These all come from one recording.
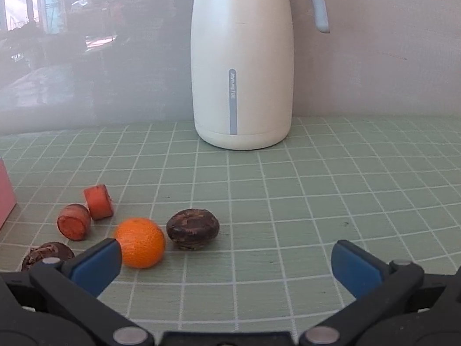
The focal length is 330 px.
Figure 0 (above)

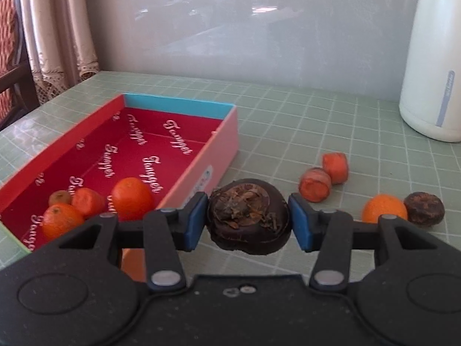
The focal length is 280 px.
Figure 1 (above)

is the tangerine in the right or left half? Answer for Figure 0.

Left

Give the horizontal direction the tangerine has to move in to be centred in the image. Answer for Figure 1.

Left

